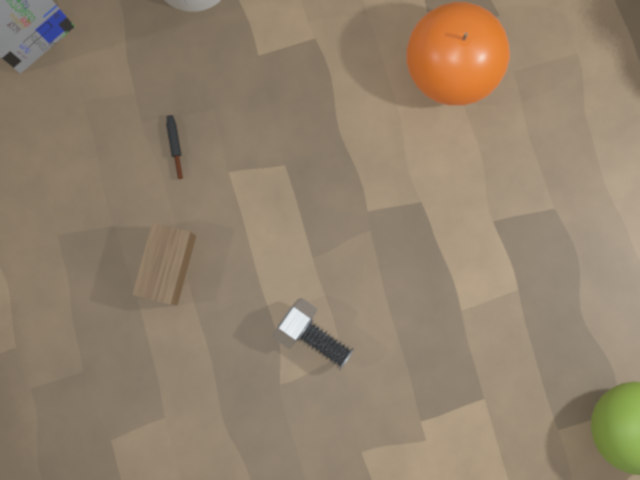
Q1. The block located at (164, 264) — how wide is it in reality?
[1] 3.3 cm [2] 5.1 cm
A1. [1] 3.3 cm

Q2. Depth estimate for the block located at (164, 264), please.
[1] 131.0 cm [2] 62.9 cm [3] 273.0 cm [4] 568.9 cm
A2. [2] 62.9 cm

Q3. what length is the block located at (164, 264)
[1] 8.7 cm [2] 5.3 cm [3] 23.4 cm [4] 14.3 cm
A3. [2] 5.3 cm

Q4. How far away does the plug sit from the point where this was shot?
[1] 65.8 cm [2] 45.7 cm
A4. [1] 65.8 cm

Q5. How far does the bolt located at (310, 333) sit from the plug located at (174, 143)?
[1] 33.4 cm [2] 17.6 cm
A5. [2] 17.6 cm

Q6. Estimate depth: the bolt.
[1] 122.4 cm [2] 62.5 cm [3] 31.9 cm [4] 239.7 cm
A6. [2] 62.5 cm

